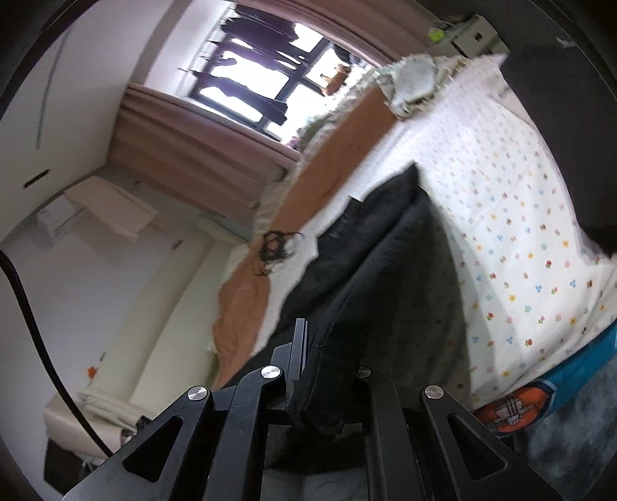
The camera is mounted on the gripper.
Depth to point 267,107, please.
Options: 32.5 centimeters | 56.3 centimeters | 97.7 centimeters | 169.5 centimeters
169.5 centimeters
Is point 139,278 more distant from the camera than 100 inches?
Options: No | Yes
No
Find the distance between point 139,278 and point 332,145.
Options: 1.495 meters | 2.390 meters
1.495 meters
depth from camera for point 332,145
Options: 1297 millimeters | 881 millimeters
881 millimeters
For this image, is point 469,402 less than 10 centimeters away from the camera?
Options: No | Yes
No
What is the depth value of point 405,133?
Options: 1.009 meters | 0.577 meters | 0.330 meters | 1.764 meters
0.577 meters
